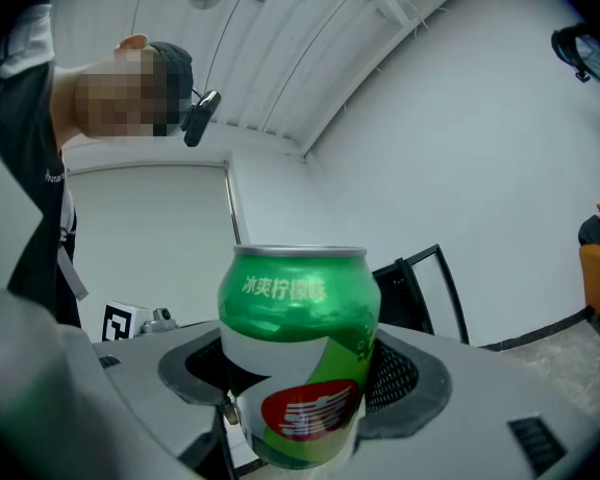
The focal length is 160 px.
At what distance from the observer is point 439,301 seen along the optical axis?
69.0 centimetres

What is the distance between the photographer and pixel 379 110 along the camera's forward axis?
1.24 meters

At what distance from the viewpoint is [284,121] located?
1684 millimetres

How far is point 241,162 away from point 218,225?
0.69 metres

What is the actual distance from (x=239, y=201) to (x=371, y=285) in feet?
4.61

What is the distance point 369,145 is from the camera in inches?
55.86

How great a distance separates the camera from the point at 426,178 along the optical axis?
1.06 meters

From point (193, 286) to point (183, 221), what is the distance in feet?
1.88

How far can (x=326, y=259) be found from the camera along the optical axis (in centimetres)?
6.8

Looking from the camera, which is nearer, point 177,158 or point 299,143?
point 177,158

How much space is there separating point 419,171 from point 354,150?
736mm

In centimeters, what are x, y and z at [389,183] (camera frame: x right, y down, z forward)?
(83.9, -53.8, 133.4)

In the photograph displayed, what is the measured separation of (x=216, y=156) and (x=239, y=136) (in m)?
0.33

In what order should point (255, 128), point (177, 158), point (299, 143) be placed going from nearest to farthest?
point (177, 158)
point (255, 128)
point (299, 143)

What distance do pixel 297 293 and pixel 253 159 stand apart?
6.049ft

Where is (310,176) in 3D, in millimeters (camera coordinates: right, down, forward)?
(145, -846, 2014)

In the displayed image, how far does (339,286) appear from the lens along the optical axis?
6.5cm

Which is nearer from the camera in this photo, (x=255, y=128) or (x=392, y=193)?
(x=392, y=193)

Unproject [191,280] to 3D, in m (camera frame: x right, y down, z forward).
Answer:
(-0.817, 0.298, 1.016)

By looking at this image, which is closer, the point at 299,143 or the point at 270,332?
the point at 270,332

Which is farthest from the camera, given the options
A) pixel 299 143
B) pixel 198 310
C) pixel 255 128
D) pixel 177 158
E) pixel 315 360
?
pixel 299 143

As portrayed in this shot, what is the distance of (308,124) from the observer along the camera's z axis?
1.79 meters

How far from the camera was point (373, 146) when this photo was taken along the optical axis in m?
1.39
